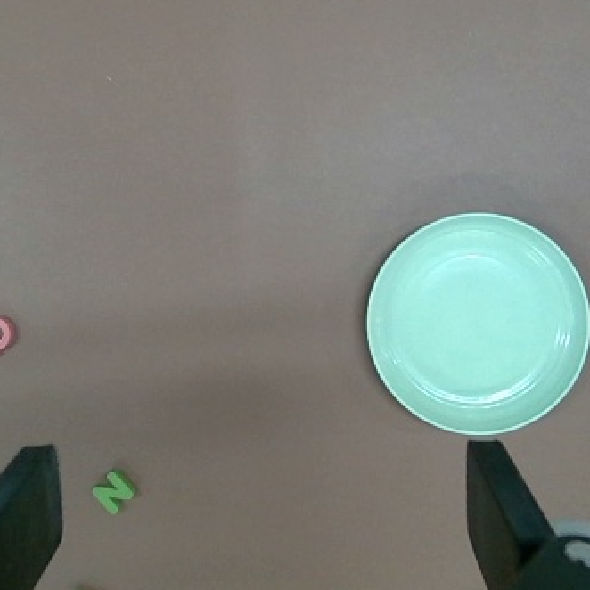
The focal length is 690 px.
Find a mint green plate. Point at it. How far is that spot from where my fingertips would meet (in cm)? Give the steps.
Where the fingertips would meet: pixel (263, 455), depth: about 16.4 cm
Mint green plate: pixel (476, 303), depth: about 63.4 cm
Forward = object depth - fingertip depth = 63.4 - 16.4 = 47.0 cm
Right of the fingertips: about 16.5 cm
Down from the fingertips: about 3.2 cm
Distance = sqrt(forward^2 + right^2 + down^2) = sqrt(47.0^2 + 16.5^2 + 3.2^2) = 49.9 cm
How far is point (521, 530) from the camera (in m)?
0.113
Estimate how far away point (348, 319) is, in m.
0.644
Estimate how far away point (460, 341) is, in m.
0.634
